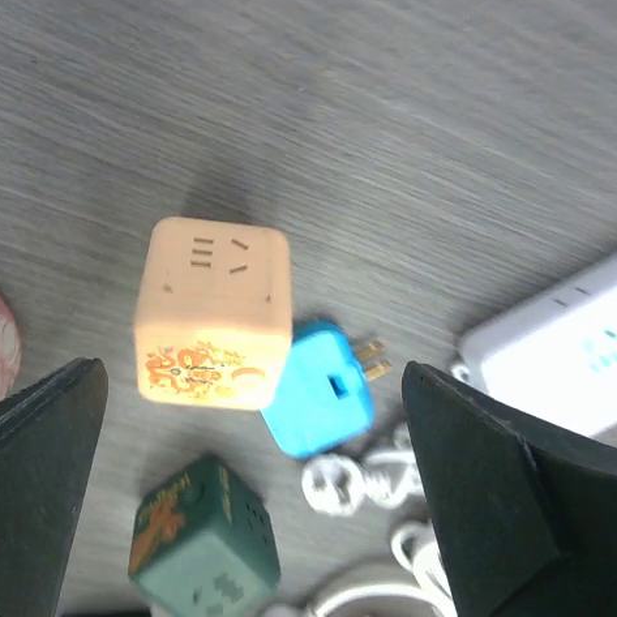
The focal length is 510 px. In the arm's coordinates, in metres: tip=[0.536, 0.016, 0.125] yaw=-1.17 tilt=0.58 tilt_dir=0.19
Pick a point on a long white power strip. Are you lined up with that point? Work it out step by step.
Long white power strip: pixel (582, 356)
Where the gripper would land: (244, 335)
Error right in the picture ≈ 0.181 m
Error up in the picture ≈ -0.042 m
Picture right, in the arm's axes = (cos(yaw), sin(yaw)) = (cos(-1.17), sin(-1.17)) = (0.390, -0.921)
Picture up, in the arm's axes = (-sin(yaw), cos(yaw)) = (0.921, 0.390)
Move = error right * picture right + error up * picture up = 0.181 * (0.390, -0.921) + (-0.042) * (0.921, 0.390) = (0.032, -0.183) m
Target = tip + move = (0.536, 0.016) + (0.032, -0.183) = (0.568, -0.167) m
Distance to move = sqrt(0.032^2 + (-0.183)^2) = 0.186 m
Lined up (within 0.02 m)? 0.186 >= 0.02, so no
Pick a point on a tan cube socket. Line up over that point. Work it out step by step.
Tan cube socket: pixel (214, 313)
Where the gripper would land: (244, 335)
Error right in the picture ≈ -0.010 m
Error up in the picture ≈ 0.007 m
Picture right, in the arm's axes = (cos(yaw), sin(yaw)) = (cos(-1.17), sin(-1.17)) = (0.390, -0.921)
Picture up, in the arm's axes = (-sin(yaw), cos(yaw)) = (0.921, 0.390)
Move = error right * picture right + error up * picture up = -0.010 * (0.390, -0.921) + 0.007 * (0.921, 0.390) = (0.003, 0.012) m
Target = tip + move = (0.536, 0.016) + (0.003, 0.012) = (0.539, 0.028) m
Distance to move = sqrt(0.003^2 + 0.012^2) = 0.012 m
Lined up before the move (within 0.02 m)? 0.012 < 0.02, so yes
